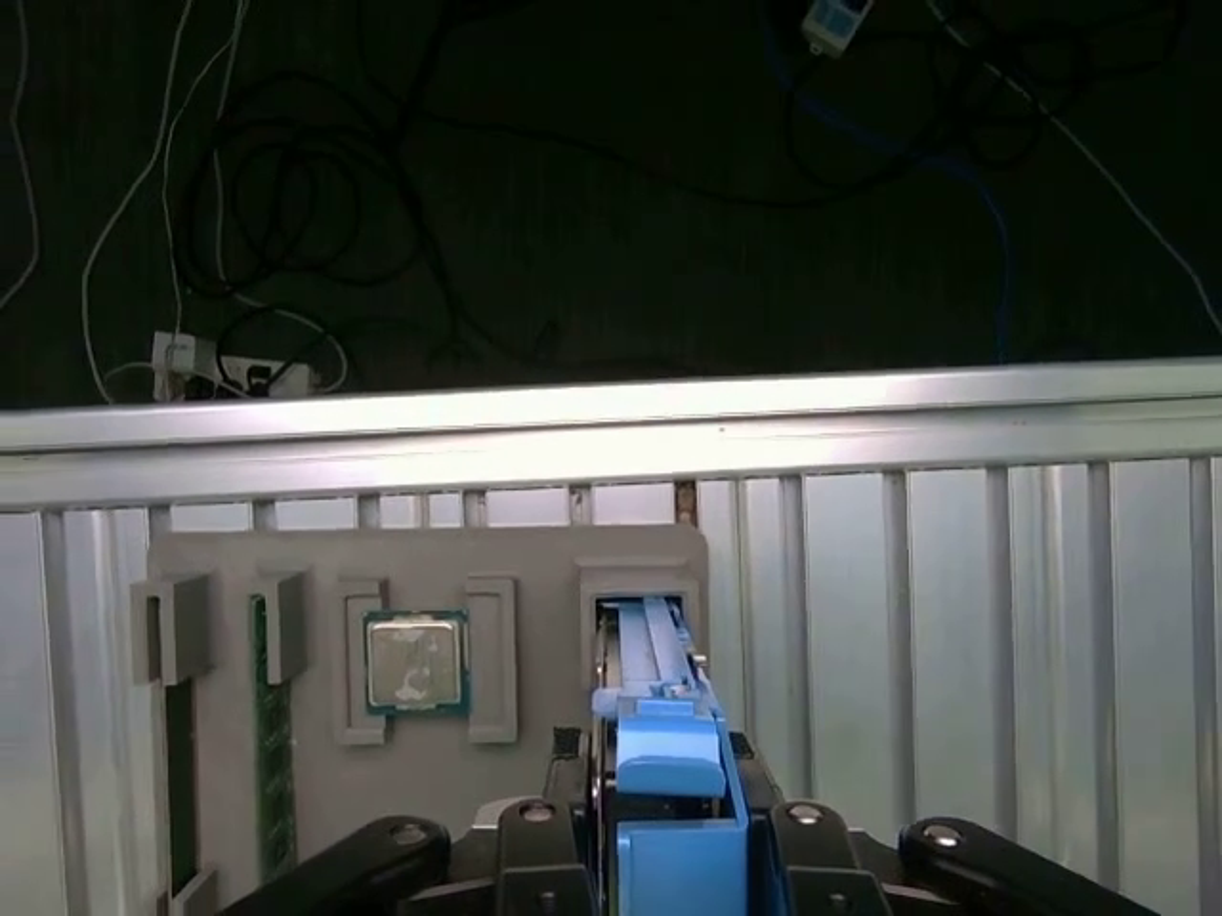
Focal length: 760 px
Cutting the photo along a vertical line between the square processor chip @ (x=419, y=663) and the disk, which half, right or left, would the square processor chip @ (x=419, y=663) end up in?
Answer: left
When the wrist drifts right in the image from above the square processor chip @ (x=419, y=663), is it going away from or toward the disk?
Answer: toward
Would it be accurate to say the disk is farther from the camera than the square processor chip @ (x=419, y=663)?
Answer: no
